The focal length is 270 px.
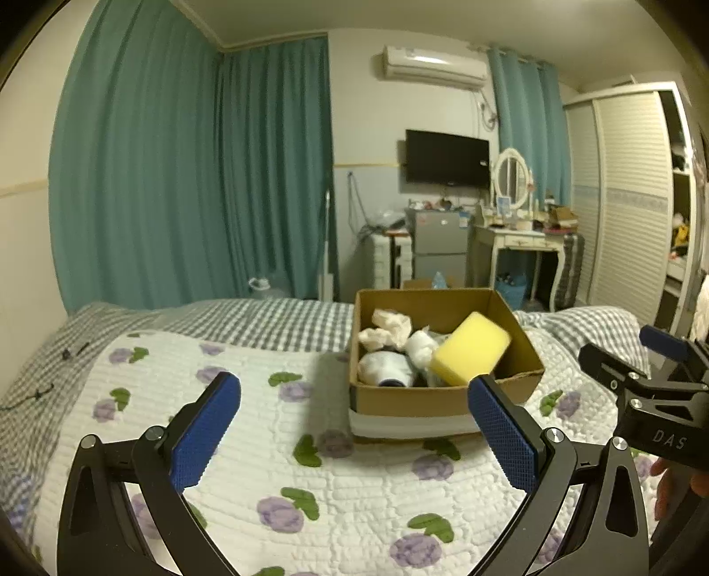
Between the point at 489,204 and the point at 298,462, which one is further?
the point at 489,204

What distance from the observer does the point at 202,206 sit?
1.662 m

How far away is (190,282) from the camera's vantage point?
4.989 ft

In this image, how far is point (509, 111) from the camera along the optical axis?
1704 mm

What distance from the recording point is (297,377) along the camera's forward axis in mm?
384

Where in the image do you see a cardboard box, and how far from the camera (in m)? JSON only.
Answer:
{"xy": [399, 401], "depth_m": 0.249}

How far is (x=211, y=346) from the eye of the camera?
39.8 centimetres

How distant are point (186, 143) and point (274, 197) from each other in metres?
0.873

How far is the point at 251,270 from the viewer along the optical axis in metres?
2.243

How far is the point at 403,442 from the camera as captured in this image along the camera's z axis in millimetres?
300

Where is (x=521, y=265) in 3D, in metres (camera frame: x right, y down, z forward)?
(1.531, -0.299, 2.123)

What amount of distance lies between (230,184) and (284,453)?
7.229 ft

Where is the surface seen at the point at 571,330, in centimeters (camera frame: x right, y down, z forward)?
(38.2, 5.6, 35.9)

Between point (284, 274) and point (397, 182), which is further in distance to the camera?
point (284, 274)

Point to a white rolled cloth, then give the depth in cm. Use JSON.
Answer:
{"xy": [385, 367], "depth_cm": 29.9}

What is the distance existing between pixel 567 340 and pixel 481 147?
6.927 ft

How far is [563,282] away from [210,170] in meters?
3.053

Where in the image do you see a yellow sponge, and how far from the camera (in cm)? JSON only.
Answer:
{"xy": [470, 348], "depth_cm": 30.7}

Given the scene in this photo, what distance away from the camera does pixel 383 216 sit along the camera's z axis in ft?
5.944

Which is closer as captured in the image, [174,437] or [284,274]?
[174,437]
